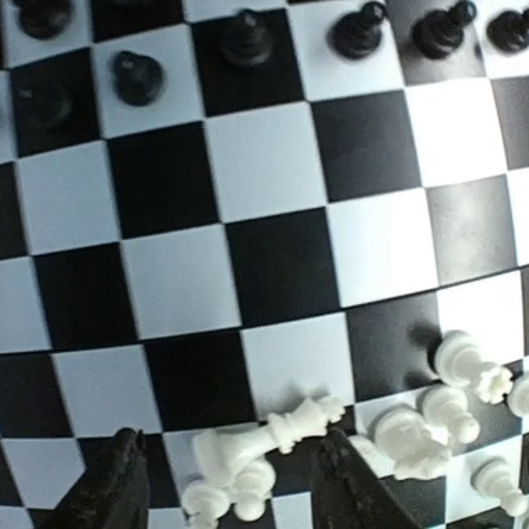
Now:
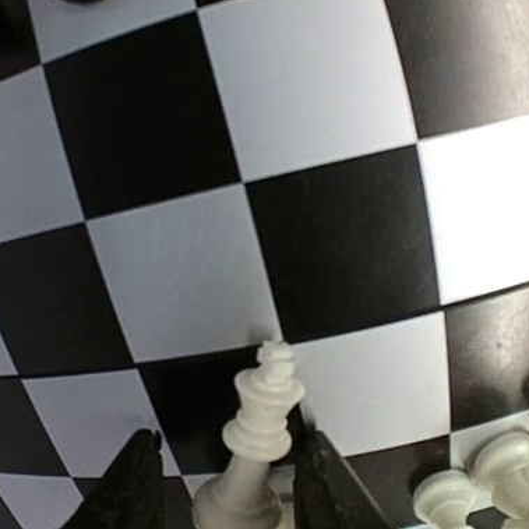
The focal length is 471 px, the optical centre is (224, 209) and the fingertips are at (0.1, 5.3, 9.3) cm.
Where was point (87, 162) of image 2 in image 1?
[124, 204]
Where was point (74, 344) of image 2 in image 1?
[97, 326]
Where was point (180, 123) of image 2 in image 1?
[187, 185]
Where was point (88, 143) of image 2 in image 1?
[127, 192]
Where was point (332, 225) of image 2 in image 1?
[274, 253]
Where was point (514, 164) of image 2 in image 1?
[389, 220]
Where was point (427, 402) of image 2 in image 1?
[336, 379]
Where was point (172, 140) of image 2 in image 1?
[181, 195]
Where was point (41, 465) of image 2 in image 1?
[51, 428]
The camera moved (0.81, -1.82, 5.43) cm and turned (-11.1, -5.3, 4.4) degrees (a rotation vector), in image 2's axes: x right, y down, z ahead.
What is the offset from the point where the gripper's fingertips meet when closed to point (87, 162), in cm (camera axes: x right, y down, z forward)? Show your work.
In image 1: (124, 204)
Lens distortion: small
Corrected for the turn = (124, 204) rotated by (11.1, 5.3, -4.4) degrees = (164, 118)
Disparity in x = 164 - 87 = 77 px
Pixels from centre = 164 - 224 = -60 px
Depth = (focal length × move right - pixels from centre × move ahead) / disparity = (471 × 0.81 - (-60) × 5.43) / 77 = (381.51 - (-325.8)) / 77 = 707.31 / 77 = 9.2 cm
Right of the camera = (x - centre x) × depth / focal length = (87 - 224) × 9.2 / 471 = -2.7 cm
Down from the camera = (y - centre y) × depth / focal length = (162 - 209) × 9.2 / 471 = -0.9 cm
Offset = (right, down, depth) - fingertips = (-2.7, -0.9, 9.2) - (0.1, 5.3, 9.3) = (-2.8, -6.2, -0.1) cm
Between the fingers? no
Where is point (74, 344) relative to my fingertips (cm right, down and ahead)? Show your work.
In image 1: (97, 326)
Lens distortion: noticeable, but triangulation still works here
Corrected for the turn = (97, 326) rotated by (11.1, 5.3, -4.4) degrees = (151, 238)
Disparity in y = 238 - 344 = -106 px
Pixels from centre = 238 - 209 = 29 px
Depth = (focal length × move down - pixels from centre × move ahead) / disparity = (471 × (-1.82) - 29 × 5.43) / (-106) = (-857.22 - 157.47) / (-106) = -1014.69 / (-106) = 9.6 cm
Right of the camera ≈ -3.2 cm
Down from the camera ≈ 2.9 cm
Offset = (right, down, depth) - fingertips = (-3.2, 2.9, 9.6) - (0.1, 5.3, 9.3) = (-3.3, -2.4, 0.3) cm
Between the fingers? no
